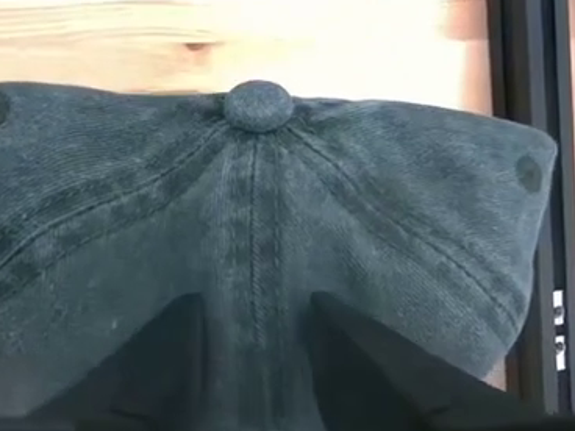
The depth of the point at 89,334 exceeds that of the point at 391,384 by 21 mm.
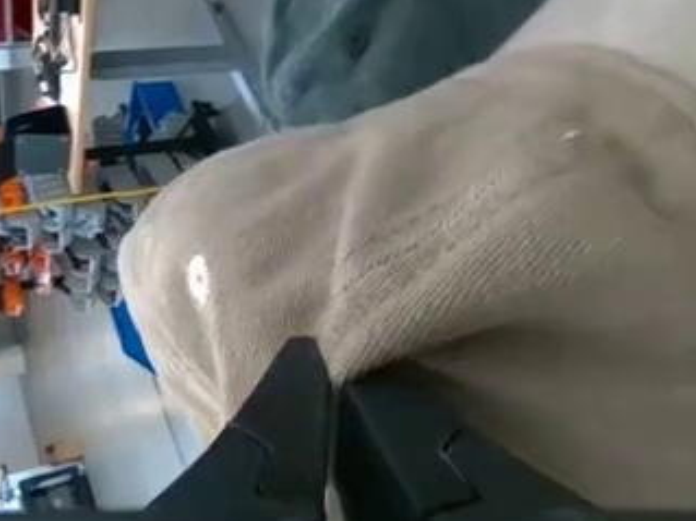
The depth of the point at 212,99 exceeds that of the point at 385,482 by 3128 mm.
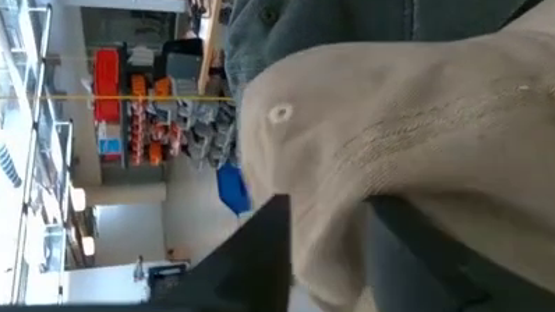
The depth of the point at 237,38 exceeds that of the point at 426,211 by 152 mm.
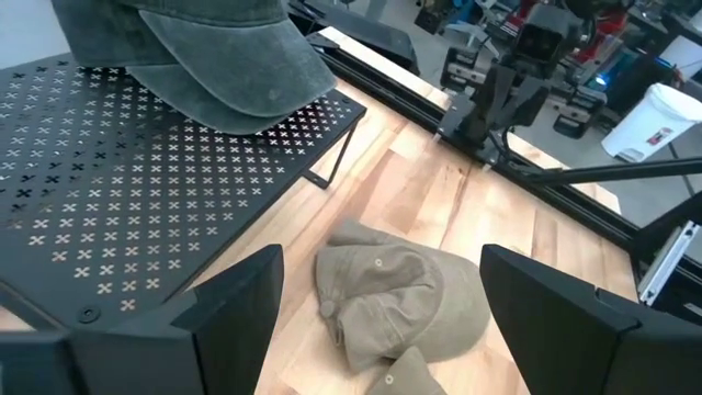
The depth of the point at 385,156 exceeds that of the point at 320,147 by 259 mm.
